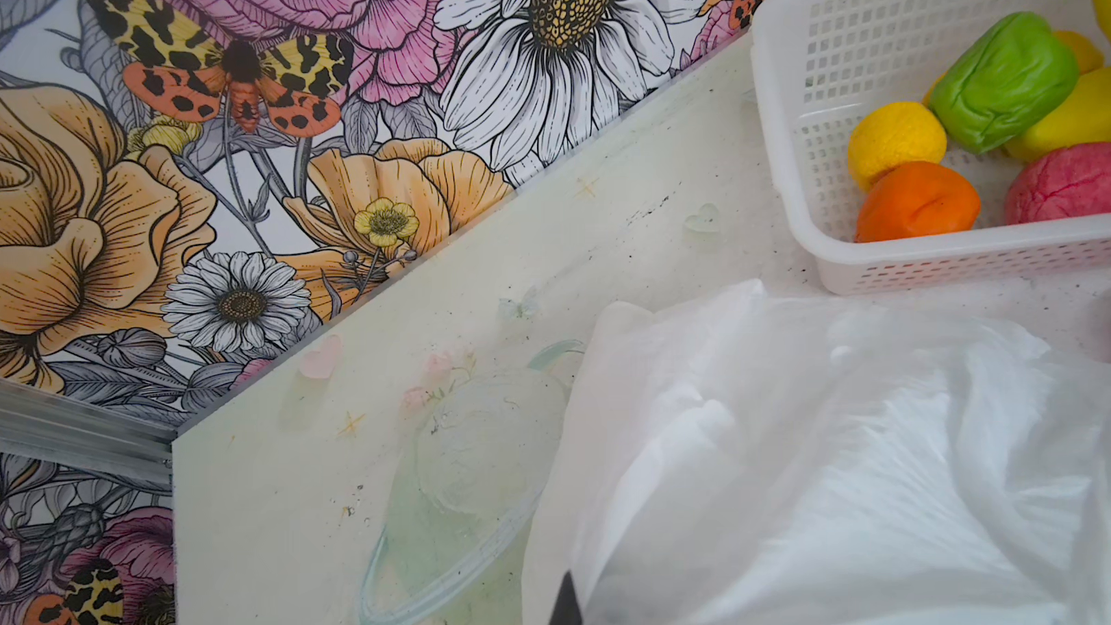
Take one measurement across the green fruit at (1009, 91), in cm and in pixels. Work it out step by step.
Physical size ≈ 6.7 cm
Edges: (971, 46), (1035, 122)
Size in pixels = √((1035 − 971)² + (122 − 46)²) = 99 px
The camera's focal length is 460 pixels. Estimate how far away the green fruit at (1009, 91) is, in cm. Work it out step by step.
Distance from the camera = focal length × physical size ÷ size in pixels = 460 × 6.7 ÷ 99 = 31.1 cm
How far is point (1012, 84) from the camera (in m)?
0.315
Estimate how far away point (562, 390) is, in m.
0.409
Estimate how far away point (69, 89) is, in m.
0.320
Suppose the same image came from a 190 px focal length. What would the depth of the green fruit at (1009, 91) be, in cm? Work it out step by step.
Distance from the camera = focal length × physical size ÷ size in pixels = 190 × 6.7 ÷ 99 = 12.9 cm
